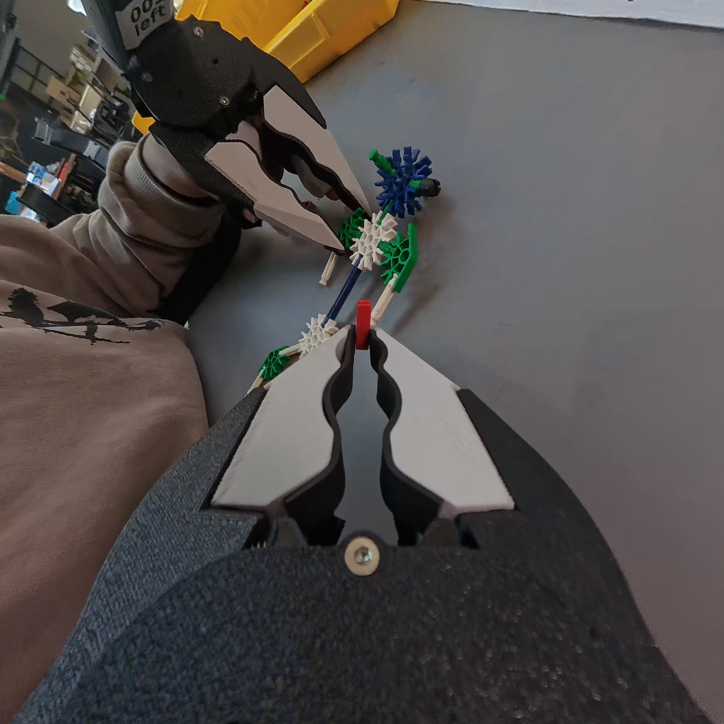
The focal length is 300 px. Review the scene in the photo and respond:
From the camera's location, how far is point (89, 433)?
23.7cm

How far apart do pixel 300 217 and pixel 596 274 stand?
0.549 feet

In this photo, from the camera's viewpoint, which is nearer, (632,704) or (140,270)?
(632,704)

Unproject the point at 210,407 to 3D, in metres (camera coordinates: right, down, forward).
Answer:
(-0.149, 0.044, 0.299)

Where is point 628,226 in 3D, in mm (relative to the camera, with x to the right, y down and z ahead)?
(110, -56, 126)

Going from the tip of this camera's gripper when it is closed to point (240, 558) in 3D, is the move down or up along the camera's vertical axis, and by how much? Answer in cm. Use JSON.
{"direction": "down", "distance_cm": 4.8}

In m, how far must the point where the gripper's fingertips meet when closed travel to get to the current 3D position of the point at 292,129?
0.153

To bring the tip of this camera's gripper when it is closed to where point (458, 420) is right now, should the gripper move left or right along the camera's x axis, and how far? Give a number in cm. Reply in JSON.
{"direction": "right", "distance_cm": 2.7}

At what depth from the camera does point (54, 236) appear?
1.137ft

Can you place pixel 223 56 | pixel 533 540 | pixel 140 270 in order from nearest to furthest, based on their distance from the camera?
pixel 533 540, pixel 223 56, pixel 140 270

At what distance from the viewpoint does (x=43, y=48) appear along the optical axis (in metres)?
4.301

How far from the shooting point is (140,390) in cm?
28.0

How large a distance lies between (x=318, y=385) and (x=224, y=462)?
0.116ft

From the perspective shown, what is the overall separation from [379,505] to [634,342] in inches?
5.23

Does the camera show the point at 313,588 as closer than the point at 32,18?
Yes

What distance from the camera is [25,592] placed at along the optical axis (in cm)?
17.3

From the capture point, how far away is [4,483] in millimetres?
195

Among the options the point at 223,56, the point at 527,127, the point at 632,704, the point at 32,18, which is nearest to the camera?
the point at 632,704

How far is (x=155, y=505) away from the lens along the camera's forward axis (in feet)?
0.209

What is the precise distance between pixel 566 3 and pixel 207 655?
310 mm

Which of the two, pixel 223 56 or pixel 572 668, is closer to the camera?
pixel 572 668

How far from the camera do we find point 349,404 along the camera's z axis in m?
0.191

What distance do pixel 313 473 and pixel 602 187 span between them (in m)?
0.171

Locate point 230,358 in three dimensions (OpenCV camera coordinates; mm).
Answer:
(-129, -3, 299)

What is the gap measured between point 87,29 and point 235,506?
7489 millimetres

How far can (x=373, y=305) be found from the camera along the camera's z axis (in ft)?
0.659

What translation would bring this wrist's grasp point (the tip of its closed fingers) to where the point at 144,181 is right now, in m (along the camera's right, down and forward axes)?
(-0.190, -0.144, 0.113)
